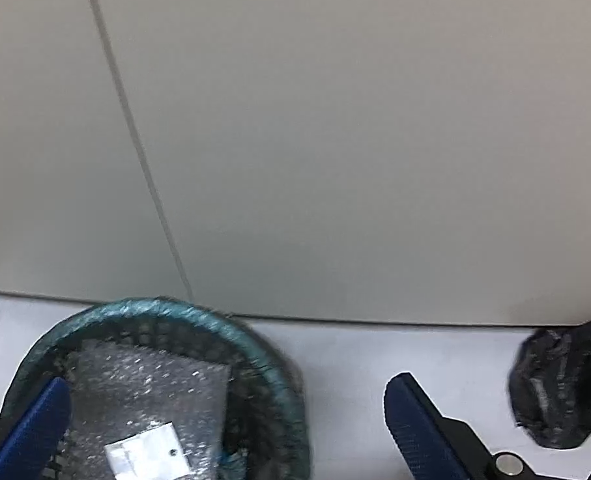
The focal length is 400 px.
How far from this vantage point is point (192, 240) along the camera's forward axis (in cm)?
33.0

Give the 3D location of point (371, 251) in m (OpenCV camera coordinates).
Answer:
(0.065, 0.009, 0.340)

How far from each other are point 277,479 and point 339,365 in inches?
11.14

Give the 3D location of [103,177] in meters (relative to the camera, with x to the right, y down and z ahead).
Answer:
(-0.130, -0.045, 0.251)

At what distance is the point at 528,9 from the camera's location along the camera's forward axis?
0.136 m

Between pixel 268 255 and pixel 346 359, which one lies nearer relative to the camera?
pixel 268 255

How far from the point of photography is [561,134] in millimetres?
200

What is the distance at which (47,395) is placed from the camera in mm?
84

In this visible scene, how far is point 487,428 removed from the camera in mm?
555

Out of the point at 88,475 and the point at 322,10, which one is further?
the point at 88,475

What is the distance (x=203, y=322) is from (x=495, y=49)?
295 mm

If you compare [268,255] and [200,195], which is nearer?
[200,195]

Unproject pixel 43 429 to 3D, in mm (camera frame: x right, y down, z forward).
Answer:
(-63, 48, 80)

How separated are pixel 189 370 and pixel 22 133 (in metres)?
0.282

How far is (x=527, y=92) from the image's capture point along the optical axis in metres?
0.178

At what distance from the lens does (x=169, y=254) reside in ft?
1.168

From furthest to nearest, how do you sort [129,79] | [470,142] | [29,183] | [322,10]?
1. [29,183]
2. [470,142]
3. [129,79]
4. [322,10]

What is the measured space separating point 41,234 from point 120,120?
0.190 m

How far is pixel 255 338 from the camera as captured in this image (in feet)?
1.091

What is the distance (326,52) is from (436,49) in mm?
52

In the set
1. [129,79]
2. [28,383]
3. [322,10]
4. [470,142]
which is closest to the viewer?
[322,10]

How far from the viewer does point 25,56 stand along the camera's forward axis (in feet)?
0.511

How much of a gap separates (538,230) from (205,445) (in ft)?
1.240
